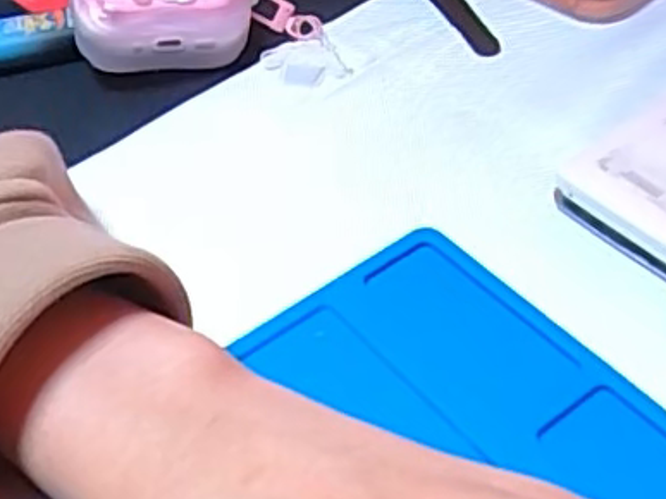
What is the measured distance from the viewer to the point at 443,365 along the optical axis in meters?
0.270

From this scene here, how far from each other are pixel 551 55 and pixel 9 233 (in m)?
0.214

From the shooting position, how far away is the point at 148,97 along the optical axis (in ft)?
1.156

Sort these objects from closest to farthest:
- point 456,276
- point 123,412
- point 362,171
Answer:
point 123,412 → point 456,276 → point 362,171

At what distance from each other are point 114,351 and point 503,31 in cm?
21.5

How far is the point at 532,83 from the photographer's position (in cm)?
34.7

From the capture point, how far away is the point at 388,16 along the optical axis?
0.383 metres

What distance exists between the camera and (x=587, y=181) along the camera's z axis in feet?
0.974

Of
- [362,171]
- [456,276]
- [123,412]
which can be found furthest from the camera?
[362,171]

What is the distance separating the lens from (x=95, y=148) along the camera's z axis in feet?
1.082

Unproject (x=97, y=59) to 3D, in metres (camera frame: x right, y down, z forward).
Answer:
(-0.086, -0.069, 0.347)

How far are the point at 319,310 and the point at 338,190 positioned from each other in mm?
77

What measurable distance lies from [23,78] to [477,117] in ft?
0.568

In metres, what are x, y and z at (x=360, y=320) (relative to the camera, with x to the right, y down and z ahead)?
(0.007, 0.019, 0.276)

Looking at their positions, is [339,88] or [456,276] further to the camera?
[339,88]

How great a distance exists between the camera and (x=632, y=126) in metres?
0.313

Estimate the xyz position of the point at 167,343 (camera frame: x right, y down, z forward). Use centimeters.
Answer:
(-3.7, 2.1, 22.3)

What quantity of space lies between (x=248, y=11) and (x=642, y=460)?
20.5cm

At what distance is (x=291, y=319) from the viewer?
0.277 meters

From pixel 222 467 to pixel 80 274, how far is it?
51mm

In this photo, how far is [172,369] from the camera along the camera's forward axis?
0.217 m

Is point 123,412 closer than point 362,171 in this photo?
Yes

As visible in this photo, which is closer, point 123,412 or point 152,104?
point 123,412
